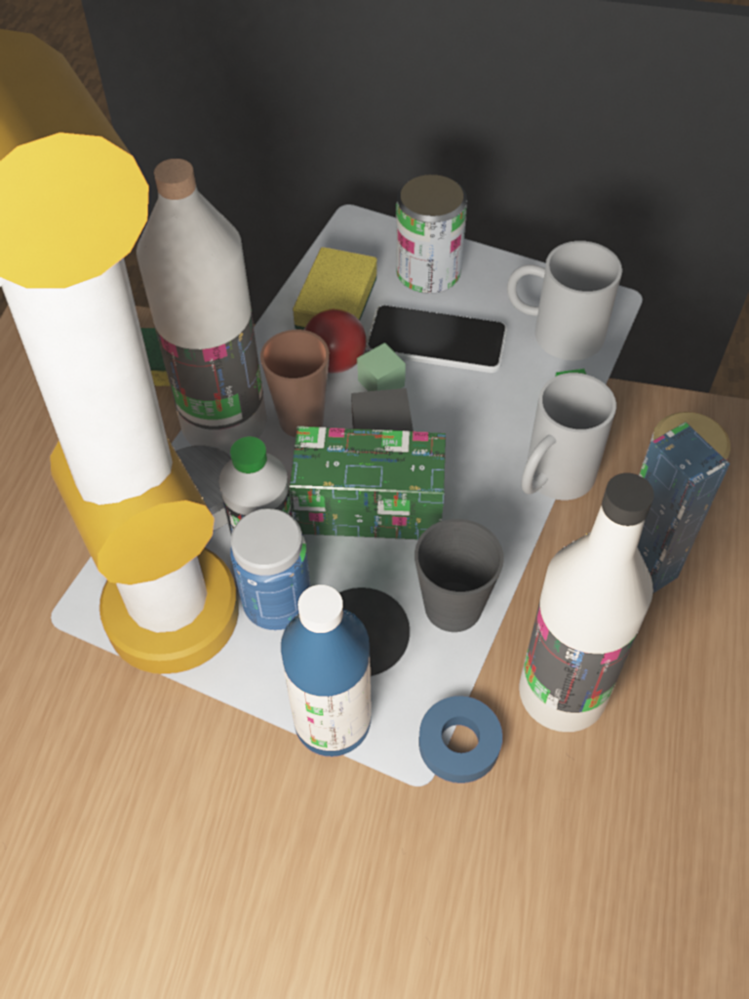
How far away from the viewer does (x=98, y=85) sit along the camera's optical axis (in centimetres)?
246.6

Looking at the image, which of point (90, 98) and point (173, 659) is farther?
point (173, 659)

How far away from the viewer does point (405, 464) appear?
37.30 inches

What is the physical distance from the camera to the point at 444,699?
88.5cm

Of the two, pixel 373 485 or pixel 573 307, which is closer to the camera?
pixel 373 485

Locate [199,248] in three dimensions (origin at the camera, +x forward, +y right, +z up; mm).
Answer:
(853, -142, 203)

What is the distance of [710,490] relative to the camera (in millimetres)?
845

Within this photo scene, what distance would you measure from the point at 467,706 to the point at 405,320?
45.5 cm

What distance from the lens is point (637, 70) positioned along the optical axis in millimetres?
1175

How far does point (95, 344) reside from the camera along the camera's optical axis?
0.62m

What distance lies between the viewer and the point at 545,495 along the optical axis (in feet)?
3.36

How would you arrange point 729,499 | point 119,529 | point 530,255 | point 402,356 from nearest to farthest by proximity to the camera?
point 119,529 < point 729,499 < point 402,356 < point 530,255

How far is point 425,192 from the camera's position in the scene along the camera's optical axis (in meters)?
1.11

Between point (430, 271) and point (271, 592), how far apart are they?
17.55 inches

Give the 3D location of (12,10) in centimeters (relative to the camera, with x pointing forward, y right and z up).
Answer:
(264.6, -91.0, 122.9)

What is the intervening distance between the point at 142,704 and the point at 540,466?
423mm

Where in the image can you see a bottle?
[201,312]

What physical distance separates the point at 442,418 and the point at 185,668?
0.37 m
